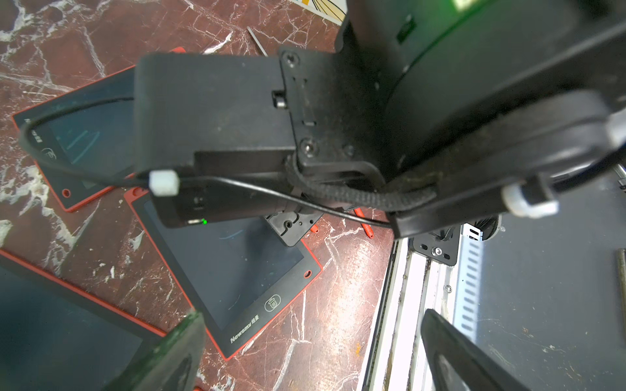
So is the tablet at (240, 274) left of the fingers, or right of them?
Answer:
left
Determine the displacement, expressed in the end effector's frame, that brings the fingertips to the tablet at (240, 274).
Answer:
left: 8.8 centimetres / down: 11.4 centimetres / forward: 13.5 centimetres
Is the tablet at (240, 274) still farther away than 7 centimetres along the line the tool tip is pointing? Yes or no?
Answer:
yes
